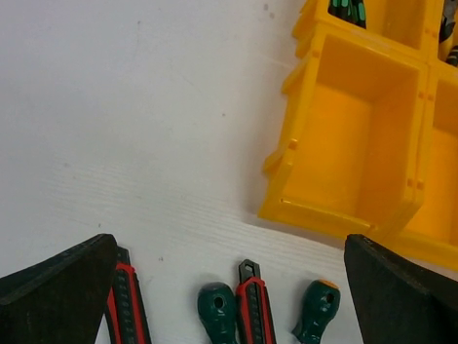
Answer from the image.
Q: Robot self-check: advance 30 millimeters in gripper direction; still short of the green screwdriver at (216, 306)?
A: yes
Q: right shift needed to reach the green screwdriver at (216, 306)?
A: no
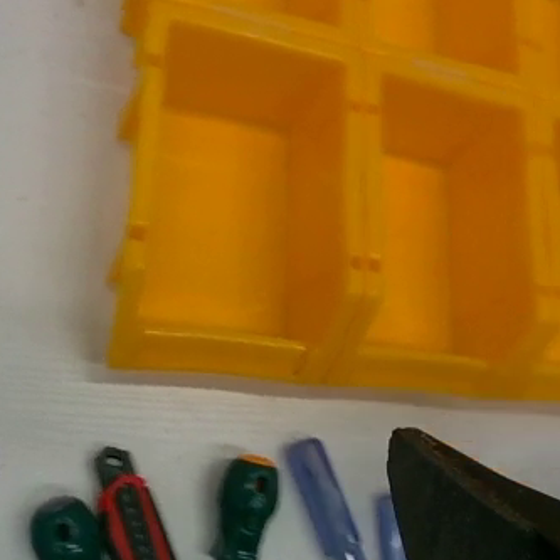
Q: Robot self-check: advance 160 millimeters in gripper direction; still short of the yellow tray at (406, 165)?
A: yes
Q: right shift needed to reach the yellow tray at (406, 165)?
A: yes
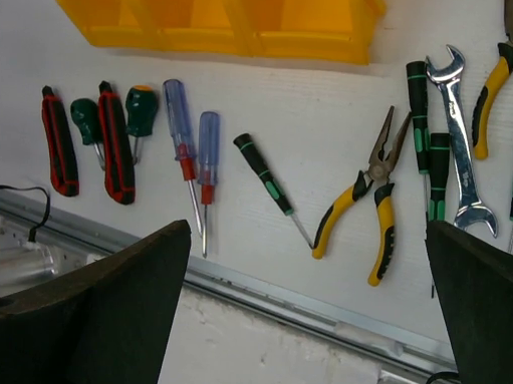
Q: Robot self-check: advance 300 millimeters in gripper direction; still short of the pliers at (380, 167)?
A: no
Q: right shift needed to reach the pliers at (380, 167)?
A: yes
